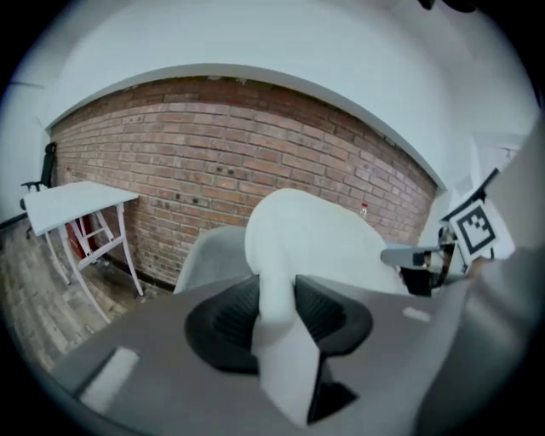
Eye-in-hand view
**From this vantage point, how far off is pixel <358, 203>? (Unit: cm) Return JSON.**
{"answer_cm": 70.7}

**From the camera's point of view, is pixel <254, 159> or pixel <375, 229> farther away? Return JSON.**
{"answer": "pixel <375, 229>"}

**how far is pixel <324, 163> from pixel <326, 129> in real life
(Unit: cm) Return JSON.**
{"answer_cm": 17.8}

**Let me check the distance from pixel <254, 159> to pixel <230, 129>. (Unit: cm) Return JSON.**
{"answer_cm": 19.5}

